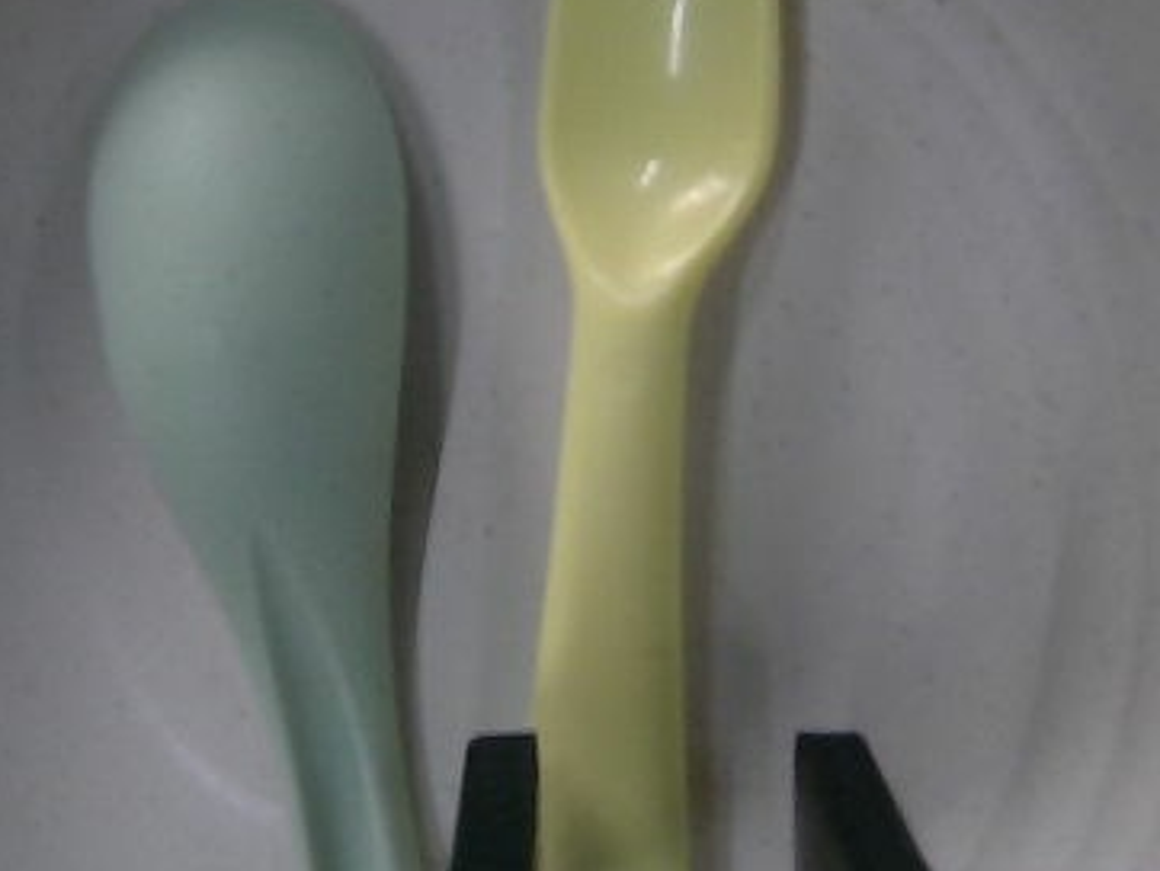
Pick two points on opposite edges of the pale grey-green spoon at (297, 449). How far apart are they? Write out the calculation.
Real size: about 2.7 cm
Endpoints: (145, 455), (401, 445)
Size in the image = sqrt((401 - 145)^2 + (455 - 445)^2) = 256 px
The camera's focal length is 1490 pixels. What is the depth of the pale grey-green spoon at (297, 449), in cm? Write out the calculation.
Distance from the camera = focal length * real size / size in the image = 1490 * 2.7 / 256 = 15.7 cm
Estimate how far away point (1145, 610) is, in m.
0.151
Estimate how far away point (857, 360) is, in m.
0.159
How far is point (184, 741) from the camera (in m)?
0.174
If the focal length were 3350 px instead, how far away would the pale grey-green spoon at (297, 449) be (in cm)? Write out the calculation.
Distance from the camera = focal length * real size / size in the image = 3350 * 2.7 / 256 = 35.3 cm
